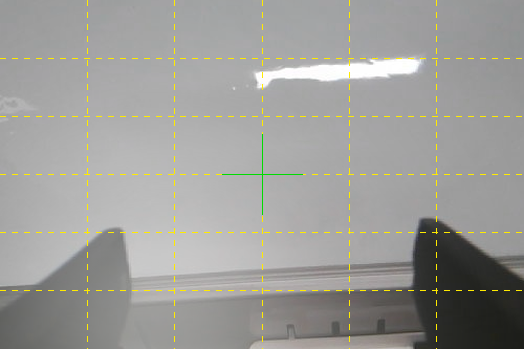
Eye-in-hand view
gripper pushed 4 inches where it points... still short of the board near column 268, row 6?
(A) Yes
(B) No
(A)
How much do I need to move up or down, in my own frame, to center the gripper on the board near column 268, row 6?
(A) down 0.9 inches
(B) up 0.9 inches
(B)
